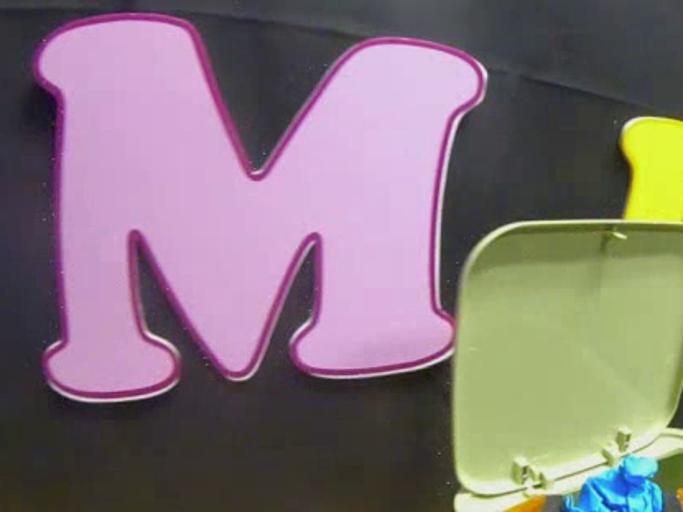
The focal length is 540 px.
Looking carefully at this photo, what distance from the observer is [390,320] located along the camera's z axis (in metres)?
0.450

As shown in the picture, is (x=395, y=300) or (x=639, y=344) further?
(x=395, y=300)

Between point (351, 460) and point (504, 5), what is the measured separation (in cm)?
50.4

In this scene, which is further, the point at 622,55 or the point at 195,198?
the point at 622,55

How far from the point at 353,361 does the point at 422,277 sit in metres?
0.101

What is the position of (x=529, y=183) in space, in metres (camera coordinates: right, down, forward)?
(0.175, -0.079, 0.474)

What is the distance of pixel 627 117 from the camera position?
1.643 ft

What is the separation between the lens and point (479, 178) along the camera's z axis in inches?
18.07

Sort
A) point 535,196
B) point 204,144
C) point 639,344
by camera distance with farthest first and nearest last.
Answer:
point 535,196
point 204,144
point 639,344

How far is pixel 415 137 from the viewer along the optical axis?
43.5 centimetres

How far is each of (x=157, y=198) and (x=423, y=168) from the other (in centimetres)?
22.3

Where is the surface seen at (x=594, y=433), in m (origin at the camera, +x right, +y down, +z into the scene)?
(0.166, 0.145, 0.318)

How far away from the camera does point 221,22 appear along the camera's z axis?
0.368 m

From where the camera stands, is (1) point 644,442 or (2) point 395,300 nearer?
(1) point 644,442

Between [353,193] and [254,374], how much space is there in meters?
0.184

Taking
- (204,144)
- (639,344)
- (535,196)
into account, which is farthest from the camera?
(535,196)

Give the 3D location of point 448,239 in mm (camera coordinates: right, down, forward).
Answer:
(94, -16, 457)

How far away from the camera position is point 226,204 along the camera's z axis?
1.297 feet

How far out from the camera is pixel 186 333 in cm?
40.7

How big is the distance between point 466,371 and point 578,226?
11.4 cm

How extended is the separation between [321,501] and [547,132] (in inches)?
18.40

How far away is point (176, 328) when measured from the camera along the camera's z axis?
403 mm

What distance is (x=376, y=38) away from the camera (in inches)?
16.28
